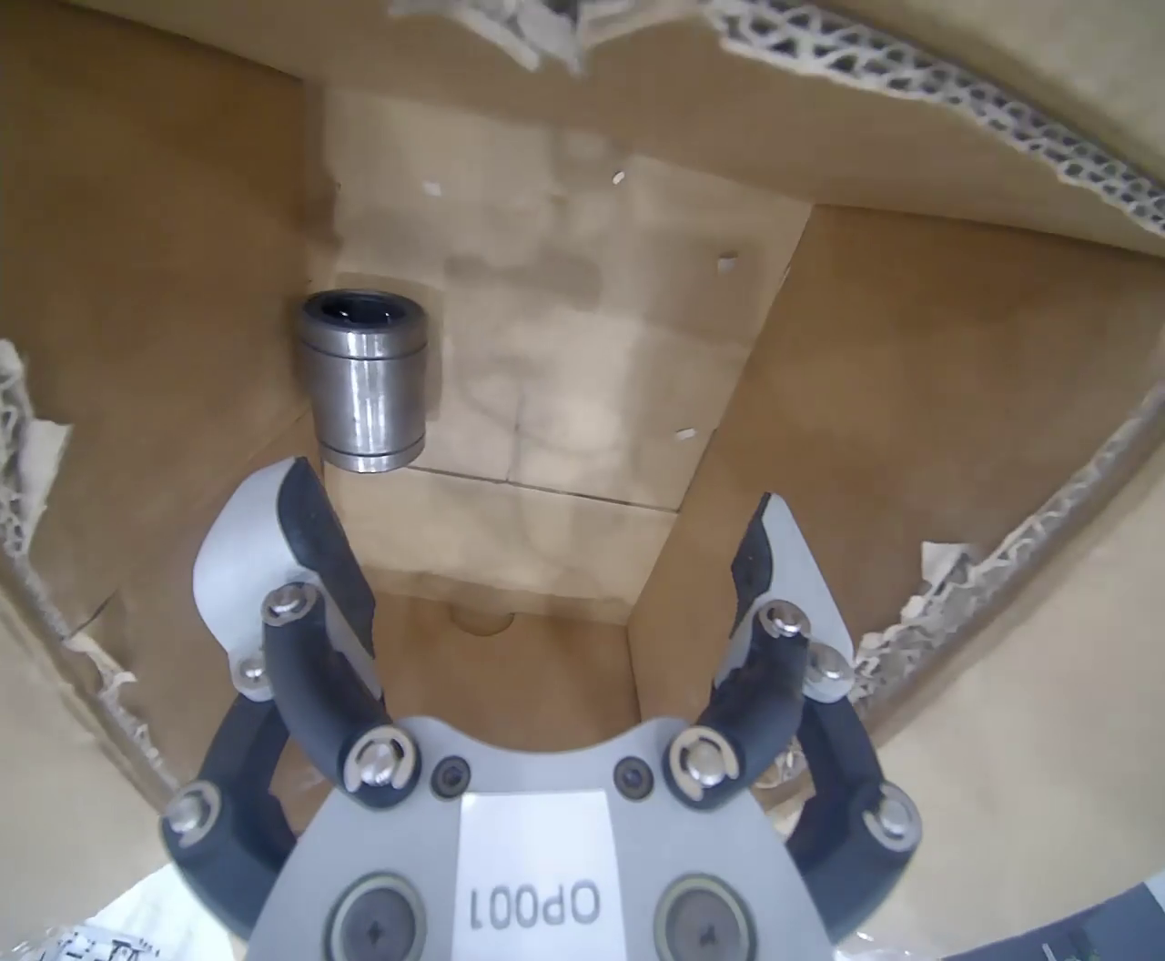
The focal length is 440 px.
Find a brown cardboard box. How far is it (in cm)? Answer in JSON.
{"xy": [911, 365], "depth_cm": 12.6}
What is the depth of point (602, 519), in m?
0.28
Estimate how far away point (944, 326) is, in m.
0.12
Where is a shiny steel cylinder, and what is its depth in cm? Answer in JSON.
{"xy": [366, 390], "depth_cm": 17.8}
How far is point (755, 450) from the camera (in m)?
0.20
